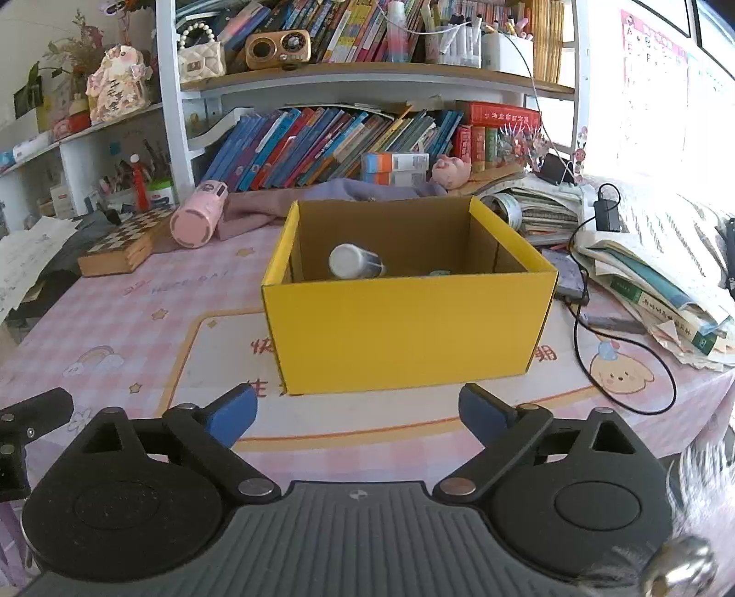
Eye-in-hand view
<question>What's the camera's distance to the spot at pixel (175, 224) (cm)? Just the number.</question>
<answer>57.4</answer>
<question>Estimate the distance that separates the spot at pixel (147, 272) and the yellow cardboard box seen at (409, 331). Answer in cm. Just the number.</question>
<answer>51.1</answer>
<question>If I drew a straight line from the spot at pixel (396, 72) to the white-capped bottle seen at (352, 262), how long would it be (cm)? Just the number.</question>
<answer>58.2</answer>
